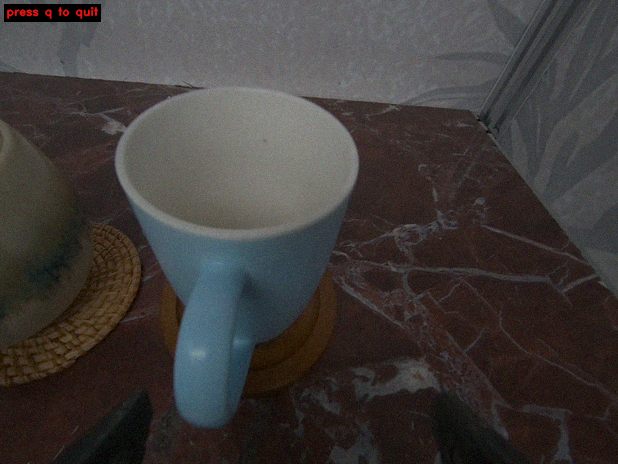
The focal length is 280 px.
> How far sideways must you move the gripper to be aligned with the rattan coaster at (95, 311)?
11.4 cm to the left
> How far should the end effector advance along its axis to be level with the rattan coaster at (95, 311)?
about 7.6 cm
